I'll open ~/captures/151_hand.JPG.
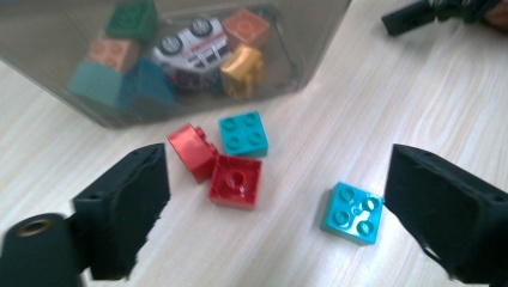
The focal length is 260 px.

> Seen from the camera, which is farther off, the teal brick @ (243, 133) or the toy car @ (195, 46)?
the teal brick
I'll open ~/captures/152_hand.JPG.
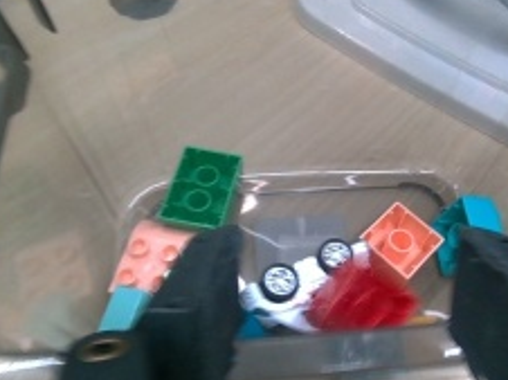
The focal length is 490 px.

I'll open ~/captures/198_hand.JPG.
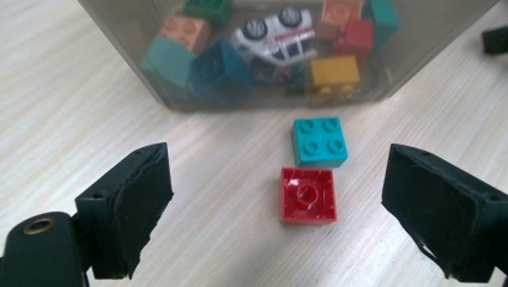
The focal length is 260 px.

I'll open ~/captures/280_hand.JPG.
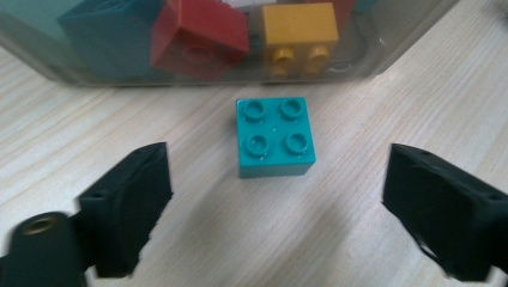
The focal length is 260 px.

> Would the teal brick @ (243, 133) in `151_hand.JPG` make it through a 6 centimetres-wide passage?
yep
